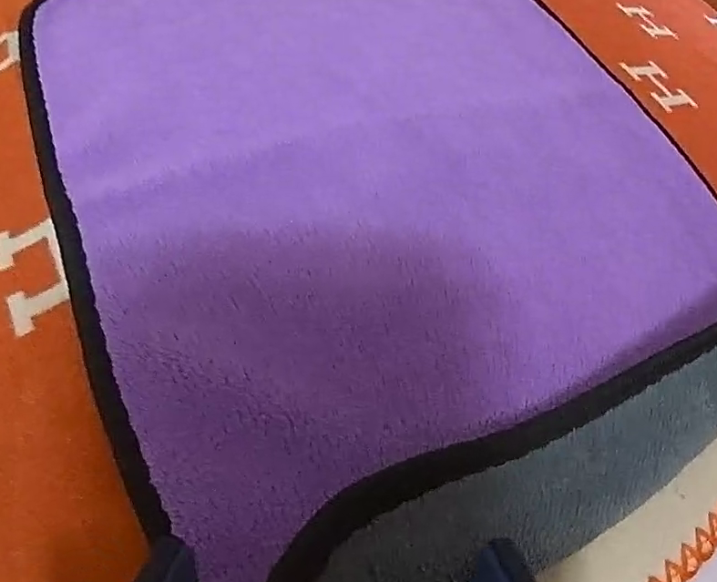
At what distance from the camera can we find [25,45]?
0.216 metres

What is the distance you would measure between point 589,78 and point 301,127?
174mm

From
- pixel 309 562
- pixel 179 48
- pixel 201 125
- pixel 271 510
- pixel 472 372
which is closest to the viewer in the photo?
pixel 309 562

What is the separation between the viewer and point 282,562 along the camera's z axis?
0.096 metres

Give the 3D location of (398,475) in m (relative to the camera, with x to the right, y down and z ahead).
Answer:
(0.009, 0.039, 0.116)

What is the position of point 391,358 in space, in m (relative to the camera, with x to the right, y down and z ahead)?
(0.009, 0.019, 0.161)

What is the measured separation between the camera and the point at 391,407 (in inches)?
6.02

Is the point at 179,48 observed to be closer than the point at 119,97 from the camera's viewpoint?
No

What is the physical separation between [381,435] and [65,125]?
0.540 ft

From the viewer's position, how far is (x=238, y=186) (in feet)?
0.609

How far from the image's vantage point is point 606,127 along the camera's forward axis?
25.4cm

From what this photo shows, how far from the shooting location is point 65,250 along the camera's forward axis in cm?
16.3

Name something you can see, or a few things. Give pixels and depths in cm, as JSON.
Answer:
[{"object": "purple towel", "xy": [378, 200], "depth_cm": 19.3}]

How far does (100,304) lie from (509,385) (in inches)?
4.91

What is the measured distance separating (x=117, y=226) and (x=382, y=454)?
0.109m

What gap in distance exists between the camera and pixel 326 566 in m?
0.098

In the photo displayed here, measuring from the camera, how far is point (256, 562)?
0.124 meters

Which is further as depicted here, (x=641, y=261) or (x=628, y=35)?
(x=628, y=35)
